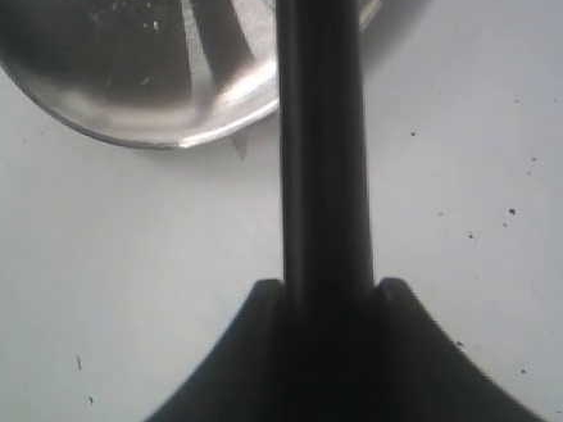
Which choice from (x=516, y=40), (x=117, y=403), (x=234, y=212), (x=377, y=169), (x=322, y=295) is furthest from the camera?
(x=117, y=403)

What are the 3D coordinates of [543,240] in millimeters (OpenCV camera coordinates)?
(84, 9, 199)

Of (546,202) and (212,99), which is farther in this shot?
(212,99)

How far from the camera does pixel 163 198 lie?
11.09 inches

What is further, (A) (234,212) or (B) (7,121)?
(B) (7,121)

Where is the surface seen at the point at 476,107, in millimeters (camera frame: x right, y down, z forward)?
(64, -34, 204)

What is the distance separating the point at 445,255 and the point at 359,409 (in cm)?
14.8

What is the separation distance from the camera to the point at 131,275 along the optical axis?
298mm

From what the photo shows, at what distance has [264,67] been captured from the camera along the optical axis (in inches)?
9.45

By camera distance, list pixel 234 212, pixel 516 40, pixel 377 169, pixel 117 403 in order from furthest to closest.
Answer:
1. pixel 117 403
2. pixel 234 212
3. pixel 377 169
4. pixel 516 40

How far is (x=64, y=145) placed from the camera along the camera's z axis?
310mm

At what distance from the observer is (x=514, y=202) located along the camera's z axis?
202mm

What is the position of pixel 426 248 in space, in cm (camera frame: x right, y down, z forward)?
(5.1, 1.3, 22.0)

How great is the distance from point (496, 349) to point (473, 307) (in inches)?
0.61

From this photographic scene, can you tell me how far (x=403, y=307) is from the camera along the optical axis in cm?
9.9

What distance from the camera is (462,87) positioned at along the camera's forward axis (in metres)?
0.206

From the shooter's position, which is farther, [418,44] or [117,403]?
[117,403]

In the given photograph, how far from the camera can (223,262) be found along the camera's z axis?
0.269 metres

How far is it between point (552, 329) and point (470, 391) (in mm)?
142

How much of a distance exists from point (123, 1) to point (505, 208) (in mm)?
180

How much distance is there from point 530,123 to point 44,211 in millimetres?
235

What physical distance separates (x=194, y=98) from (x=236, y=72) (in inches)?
0.90

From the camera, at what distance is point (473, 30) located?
20.1 cm
